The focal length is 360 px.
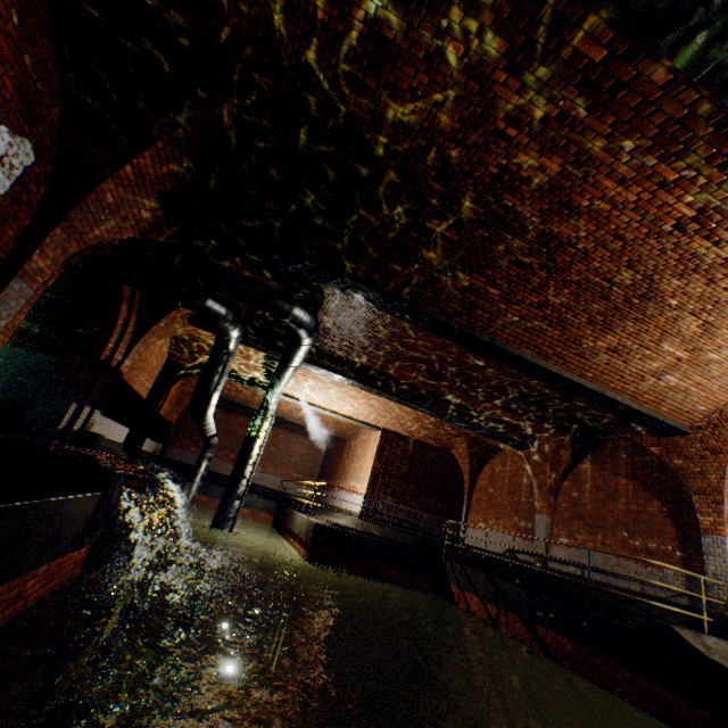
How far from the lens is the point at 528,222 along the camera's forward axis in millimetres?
5000

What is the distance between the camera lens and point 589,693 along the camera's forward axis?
7.48m

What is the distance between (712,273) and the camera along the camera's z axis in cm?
491

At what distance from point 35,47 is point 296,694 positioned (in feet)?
48.4

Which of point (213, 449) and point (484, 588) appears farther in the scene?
point (213, 449)

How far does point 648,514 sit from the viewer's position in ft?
32.0

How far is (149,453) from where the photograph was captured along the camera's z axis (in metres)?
16.7

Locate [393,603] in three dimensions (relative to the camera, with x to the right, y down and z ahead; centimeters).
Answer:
(100, 822, 1249)

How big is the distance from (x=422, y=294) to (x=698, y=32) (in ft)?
14.5

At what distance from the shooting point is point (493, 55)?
3.29 meters

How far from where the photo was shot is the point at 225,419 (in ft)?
78.0

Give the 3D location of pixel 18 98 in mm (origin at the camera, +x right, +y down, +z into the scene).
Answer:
(-3920, -3016, 4133)

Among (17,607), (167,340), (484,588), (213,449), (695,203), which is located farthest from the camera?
(213,449)

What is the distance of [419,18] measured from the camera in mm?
3207

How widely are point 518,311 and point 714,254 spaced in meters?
2.61

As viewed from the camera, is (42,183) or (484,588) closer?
(42,183)

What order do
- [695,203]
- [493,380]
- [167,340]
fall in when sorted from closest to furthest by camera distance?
[695,203]
[493,380]
[167,340]

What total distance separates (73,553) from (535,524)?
13.1 metres

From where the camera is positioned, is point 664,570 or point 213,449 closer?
point 664,570

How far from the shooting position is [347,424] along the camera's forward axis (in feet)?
64.2

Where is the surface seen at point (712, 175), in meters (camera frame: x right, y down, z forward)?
(3.51, -1.90, 3.67)

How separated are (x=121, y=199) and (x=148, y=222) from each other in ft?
2.38

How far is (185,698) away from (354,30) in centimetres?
1464
